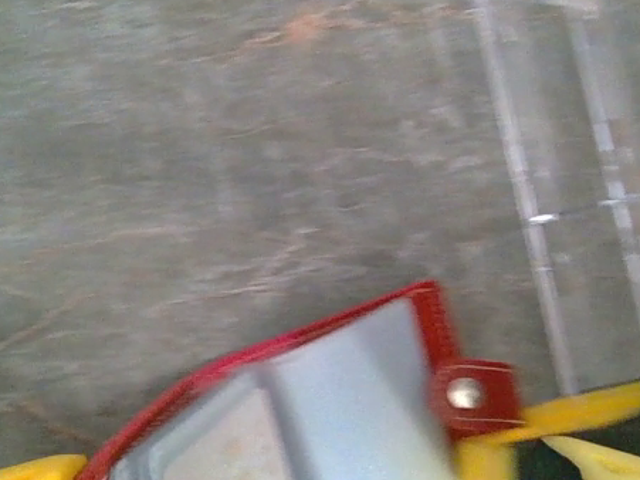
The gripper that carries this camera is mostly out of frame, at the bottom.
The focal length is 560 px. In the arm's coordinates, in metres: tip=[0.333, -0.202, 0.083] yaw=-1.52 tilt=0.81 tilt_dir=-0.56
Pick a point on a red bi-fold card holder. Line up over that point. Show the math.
Red bi-fold card holder: at (471, 391)
Where the gripper would land: (218, 441)
Gap right in the picture ≈ 0.088 m
Gap up in the picture ≈ 0.009 m
Picture right, in the arm's axes = (cos(yaw), sin(yaw)) = (cos(-1.52), sin(-1.52)) = (0.051, -0.999)
Picture up, in the arm's axes = (-sin(yaw), cos(yaw)) = (0.999, 0.051)
Move = gap right × picture right + gap up × picture up = 0.088 × (0.051, -0.999) + 0.009 × (0.999, 0.051) = (0.013, -0.087) m
Target = tip + move = (0.333, -0.202) + (0.013, -0.087) = (0.346, -0.289) m
Distance to move = √(0.013² + (-0.087)²) = 0.088 m
Lined up already (within 0.02 m)? 0.088 ≥ 0.02, so no
